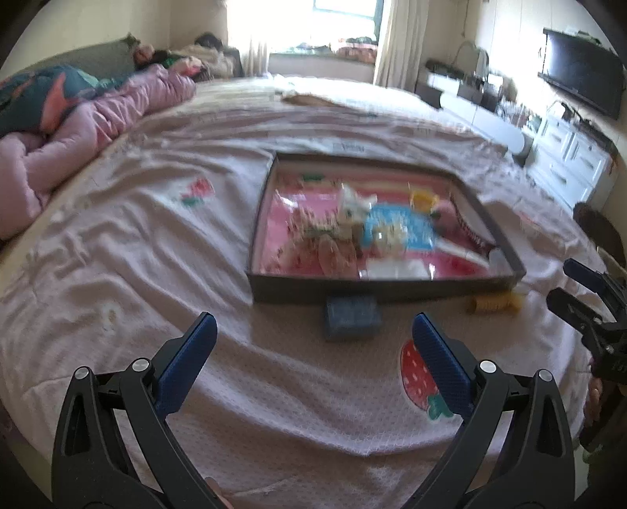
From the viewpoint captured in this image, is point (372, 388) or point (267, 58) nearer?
point (372, 388)

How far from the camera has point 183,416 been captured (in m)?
0.115

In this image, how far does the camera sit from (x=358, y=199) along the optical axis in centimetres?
25.5

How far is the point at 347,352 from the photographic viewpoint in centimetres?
17.0

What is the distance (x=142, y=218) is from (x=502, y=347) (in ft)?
1.454

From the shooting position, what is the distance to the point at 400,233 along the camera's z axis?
23.6 cm

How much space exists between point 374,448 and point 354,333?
0.289 ft

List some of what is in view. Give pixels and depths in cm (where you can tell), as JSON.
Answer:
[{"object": "wall TV", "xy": [584, 85]}, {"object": "yellow ring", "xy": [423, 195]}, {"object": "pink printed bedsheet", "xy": [137, 235], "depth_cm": 23.7}, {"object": "yellow spiral hair tie", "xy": [493, 304]}, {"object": "shallow dark box", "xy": [423, 292], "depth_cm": 19.5}]

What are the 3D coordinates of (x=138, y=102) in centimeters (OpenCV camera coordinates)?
(-64.4, -54.1, 58.9)

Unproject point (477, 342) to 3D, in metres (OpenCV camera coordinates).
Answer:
(0.154, 0.087, 0.175)

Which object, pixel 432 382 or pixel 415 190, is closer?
pixel 432 382

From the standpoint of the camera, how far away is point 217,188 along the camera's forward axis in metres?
0.306

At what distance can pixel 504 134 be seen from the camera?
1110 mm

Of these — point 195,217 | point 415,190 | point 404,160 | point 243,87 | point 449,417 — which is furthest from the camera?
point 243,87

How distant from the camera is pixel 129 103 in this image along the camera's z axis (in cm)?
54.7

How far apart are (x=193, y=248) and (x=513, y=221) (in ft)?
1.571

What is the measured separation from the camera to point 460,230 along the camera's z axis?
0.271 metres

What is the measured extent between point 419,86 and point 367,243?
2.891 m
